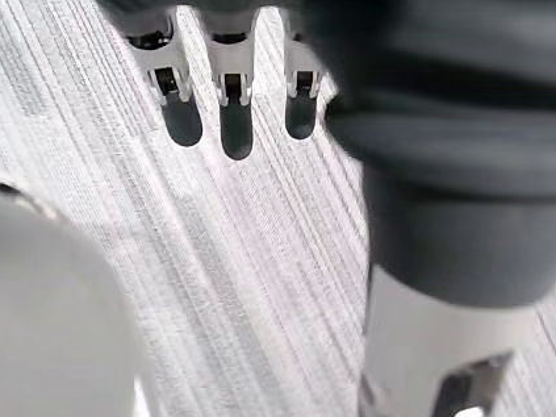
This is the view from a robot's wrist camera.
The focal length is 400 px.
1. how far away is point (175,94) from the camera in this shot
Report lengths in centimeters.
The depth is 14 cm.
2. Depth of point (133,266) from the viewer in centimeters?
It's about 53 cm away.
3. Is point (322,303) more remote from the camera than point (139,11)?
yes
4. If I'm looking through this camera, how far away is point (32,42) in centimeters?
Roughly 51 cm.
